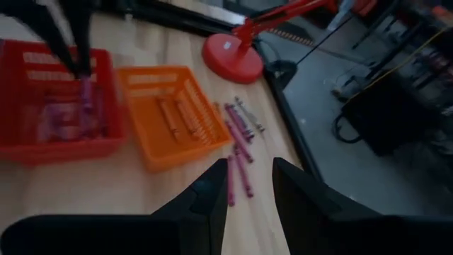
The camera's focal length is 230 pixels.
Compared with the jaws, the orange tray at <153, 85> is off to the left.
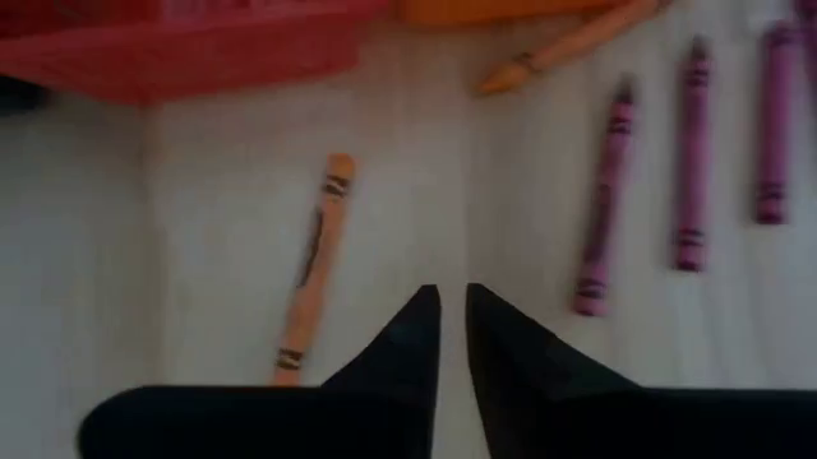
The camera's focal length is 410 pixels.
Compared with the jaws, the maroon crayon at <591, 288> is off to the right.
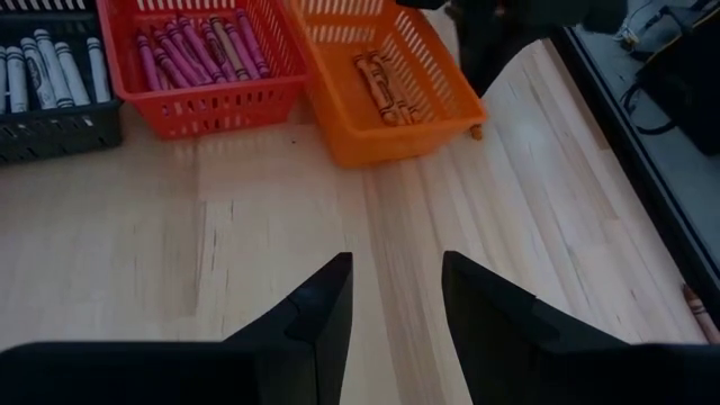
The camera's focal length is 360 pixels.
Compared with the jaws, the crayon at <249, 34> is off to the left.
